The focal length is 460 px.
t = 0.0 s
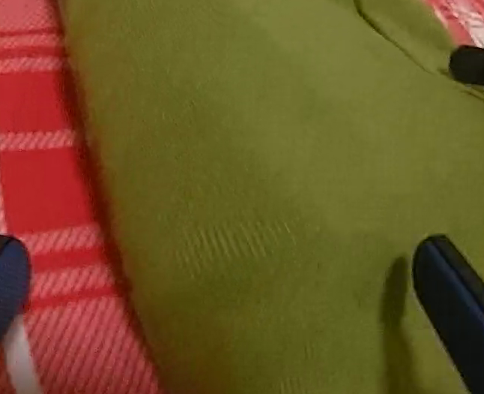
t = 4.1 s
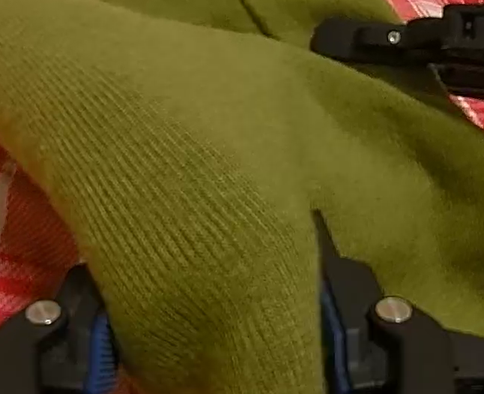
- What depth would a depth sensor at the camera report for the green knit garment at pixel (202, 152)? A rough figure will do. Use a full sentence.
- The distance from the camera to the green knit garment at pixel (202, 152) comes out to 10 centimeters.
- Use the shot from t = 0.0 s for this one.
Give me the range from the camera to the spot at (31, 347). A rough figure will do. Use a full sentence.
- From the look of it, the spot at (31, 347) is 11 centimeters from the camera.
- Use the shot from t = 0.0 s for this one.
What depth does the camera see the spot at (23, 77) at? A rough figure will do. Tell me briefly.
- The depth of the spot at (23, 77) is 16 centimeters.
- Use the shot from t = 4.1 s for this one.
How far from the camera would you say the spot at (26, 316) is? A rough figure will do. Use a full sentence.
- Measured from the camera, the spot at (26, 316) is 8 centimeters away.
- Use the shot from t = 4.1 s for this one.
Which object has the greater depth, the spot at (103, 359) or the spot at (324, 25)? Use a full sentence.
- Of the spot at (103, 359) and the spot at (324, 25), the more remote from the camera is the spot at (324, 25).
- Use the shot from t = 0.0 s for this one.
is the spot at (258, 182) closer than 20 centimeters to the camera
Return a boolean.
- true
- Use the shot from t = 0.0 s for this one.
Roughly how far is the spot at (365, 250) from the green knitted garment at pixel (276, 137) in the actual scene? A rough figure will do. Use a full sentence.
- The vector from the spot at (365, 250) to the green knitted garment at pixel (276, 137) has a length of 4 centimeters.
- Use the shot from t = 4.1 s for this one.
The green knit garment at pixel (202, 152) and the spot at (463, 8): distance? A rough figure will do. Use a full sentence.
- Measured in 3D, the distance from the green knit garment at pixel (202, 152) to the spot at (463, 8) is 11 centimeters.
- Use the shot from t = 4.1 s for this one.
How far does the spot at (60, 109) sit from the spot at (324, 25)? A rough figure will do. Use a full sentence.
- Measured point to point, the spot at (324, 25) and the spot at (60, 109) are 13 centimeters apart.
